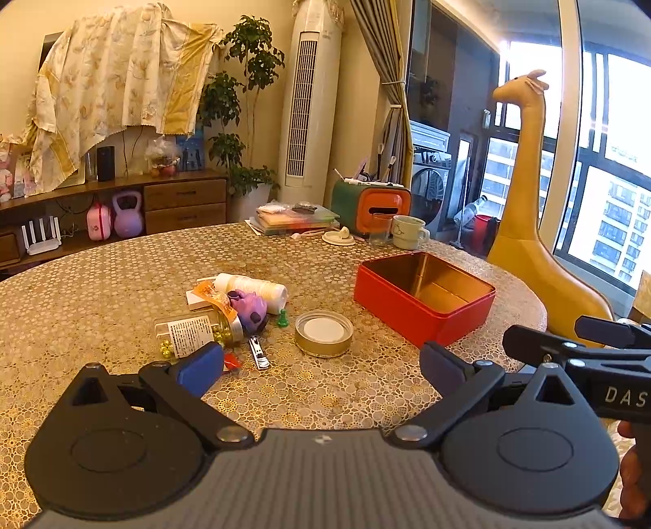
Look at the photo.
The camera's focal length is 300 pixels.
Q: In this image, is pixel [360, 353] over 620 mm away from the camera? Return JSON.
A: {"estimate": false}
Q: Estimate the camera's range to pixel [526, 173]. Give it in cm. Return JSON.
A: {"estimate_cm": 96.6}
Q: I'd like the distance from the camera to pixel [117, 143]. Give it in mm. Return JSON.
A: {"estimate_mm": 1477}
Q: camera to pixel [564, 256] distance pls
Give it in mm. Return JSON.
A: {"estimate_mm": 2248}
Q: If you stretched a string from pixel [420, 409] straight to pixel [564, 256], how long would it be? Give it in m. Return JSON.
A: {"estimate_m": 2.965}
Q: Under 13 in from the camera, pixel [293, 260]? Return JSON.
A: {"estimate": false}
